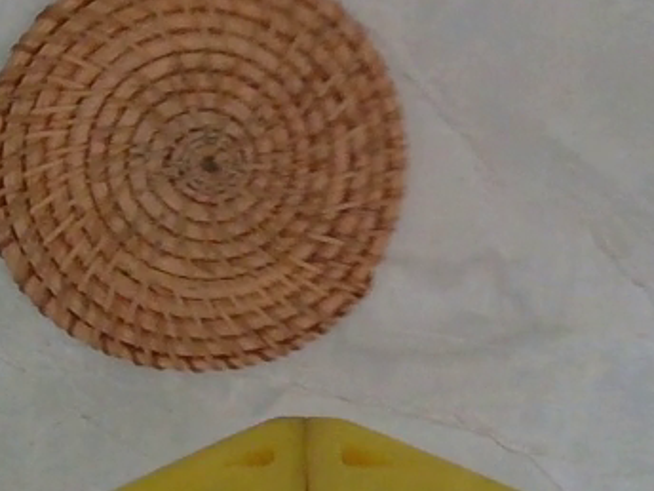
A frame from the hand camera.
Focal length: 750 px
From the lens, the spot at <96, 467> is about 195 mm away.
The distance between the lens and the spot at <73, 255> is 183 mm.
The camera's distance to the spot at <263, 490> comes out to 74 mm.
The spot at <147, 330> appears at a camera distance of 191 mm.
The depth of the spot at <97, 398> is 192 mm.
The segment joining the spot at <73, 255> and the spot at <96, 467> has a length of 55 mm.
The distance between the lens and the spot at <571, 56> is 208 mm.
